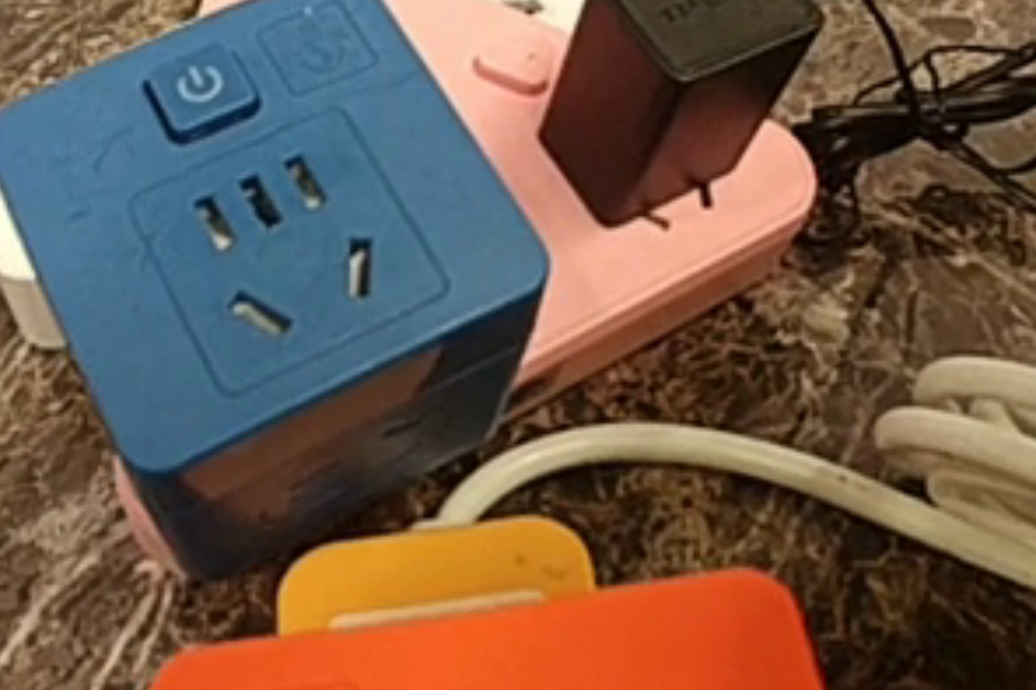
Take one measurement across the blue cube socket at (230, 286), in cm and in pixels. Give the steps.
Real size: about 5.7 cm
Edge pixels: (77, 363), (484, 159)
Apparent size = sqrt((484 - 77)^2 + (363 - 159)^2) = 455 px
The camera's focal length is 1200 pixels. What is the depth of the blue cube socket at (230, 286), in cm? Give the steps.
Distance from the camera = focal length * real size / apparent size = 1200 * 5.7 / 455 = 15.0 cm
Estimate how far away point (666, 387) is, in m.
0.243
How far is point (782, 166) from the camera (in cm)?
23.5
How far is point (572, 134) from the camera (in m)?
0.214
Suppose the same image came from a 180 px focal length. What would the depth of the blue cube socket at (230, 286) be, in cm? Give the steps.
Distance from the camera = focal length * real size / apparent size = 180 * 5.7 / 455 = 2.3 cm
